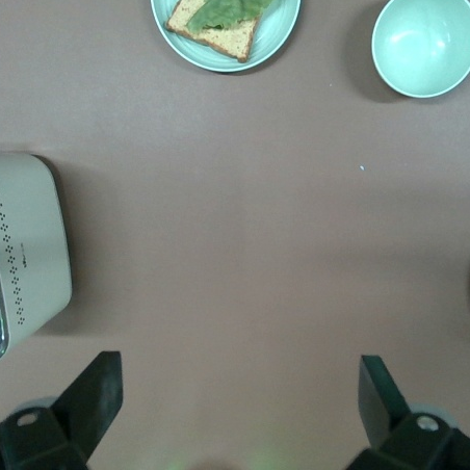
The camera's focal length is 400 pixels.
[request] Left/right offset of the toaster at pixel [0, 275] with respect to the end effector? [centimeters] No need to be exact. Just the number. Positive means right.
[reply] -30
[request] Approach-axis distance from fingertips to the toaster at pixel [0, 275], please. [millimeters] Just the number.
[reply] 295
